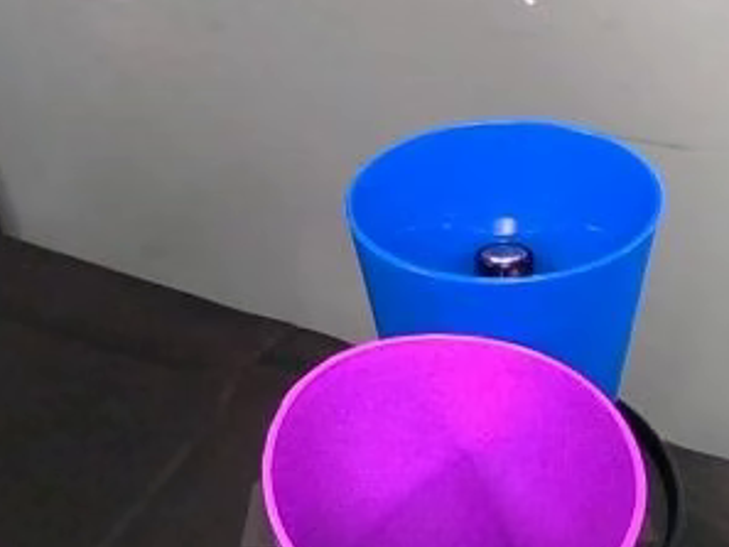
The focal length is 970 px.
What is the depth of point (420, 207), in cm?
21.8
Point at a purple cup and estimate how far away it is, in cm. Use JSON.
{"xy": [455, 486], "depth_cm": 15.6}
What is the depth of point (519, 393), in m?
0.147
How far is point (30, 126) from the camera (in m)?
0.953
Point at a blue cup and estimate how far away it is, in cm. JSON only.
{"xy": [563, 192], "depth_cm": 22.1}
